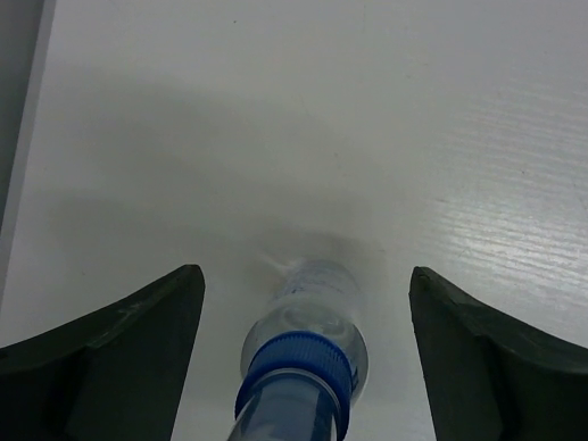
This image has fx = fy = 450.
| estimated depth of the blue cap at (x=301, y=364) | 9 centimetres |
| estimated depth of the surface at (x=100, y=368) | 9 centimetres |
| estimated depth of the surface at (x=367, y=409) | 19 centimetres |
